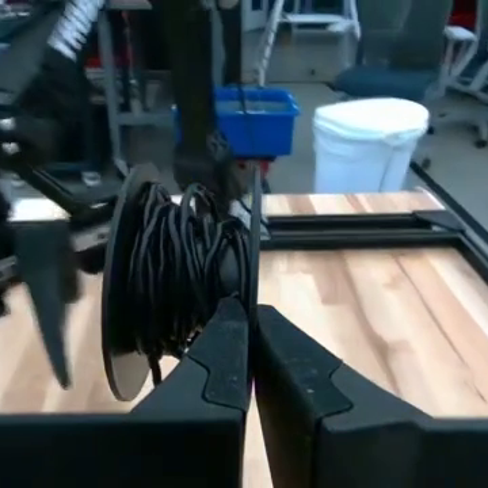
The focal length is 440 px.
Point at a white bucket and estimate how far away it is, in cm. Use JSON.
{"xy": [370, 129], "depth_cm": 158.5}
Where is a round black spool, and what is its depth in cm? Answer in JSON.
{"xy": [126, 365], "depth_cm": 13.0}
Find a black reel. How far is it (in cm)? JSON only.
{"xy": [183, 250], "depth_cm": 12.7}
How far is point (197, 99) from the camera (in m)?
0.509
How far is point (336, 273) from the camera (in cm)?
60.0
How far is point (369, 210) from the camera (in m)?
0.740
